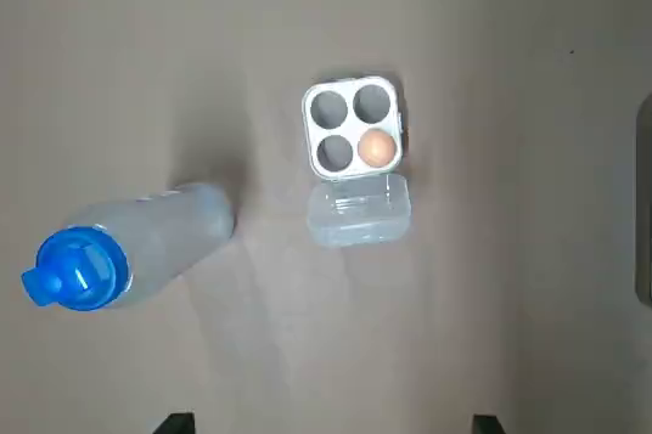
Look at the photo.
Which of these is tinier in real life, the egg carton @ column 342, row 110 or the brown egg @ column 377, row 146? brown egg
Tell me whether the bottle @ column 118, row 251 is left or right of the egg carton @ column 342, row 110 in the image. left
Which way must the brown egg @ column 377, row 146 move to reach the bottle @ column 118, row 251, left or right? left
relative to the brown egg @ column 377, row 146, is the bottle @ column 118, row 251 down or up in the photo down
